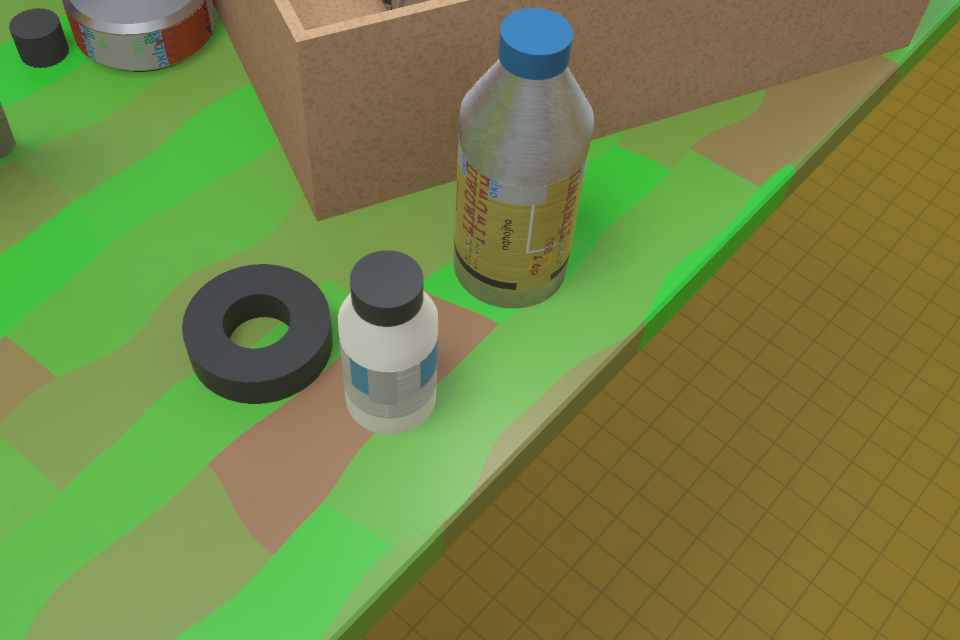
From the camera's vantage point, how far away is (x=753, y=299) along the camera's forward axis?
1.574 metres

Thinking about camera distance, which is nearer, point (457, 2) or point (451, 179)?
point (457, 2)

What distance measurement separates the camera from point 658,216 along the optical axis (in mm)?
574

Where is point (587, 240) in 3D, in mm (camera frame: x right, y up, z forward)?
(58, 43, 562)

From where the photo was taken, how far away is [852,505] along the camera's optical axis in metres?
1.378

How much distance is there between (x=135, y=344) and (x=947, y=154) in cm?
162.5

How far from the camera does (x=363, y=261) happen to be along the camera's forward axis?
0.430m

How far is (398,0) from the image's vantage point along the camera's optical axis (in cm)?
61.0

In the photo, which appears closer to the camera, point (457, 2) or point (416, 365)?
point (416, 365)

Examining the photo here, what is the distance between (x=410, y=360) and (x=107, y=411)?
0.502ft

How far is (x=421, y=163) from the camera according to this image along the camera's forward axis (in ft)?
1.836

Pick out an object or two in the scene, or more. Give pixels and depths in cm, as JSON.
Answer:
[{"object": "bottle", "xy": [521, 165], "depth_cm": 44.9}]

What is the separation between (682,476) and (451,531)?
0.970 meters

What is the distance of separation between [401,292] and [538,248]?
9.8 centimetres

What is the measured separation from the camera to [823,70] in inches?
25.68

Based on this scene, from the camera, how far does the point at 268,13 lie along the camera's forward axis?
50.2 cm

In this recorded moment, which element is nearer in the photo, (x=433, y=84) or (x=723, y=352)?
(x=433, y=84)

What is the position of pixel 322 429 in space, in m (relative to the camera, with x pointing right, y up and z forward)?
(-0.073, -0.051, 0.485)
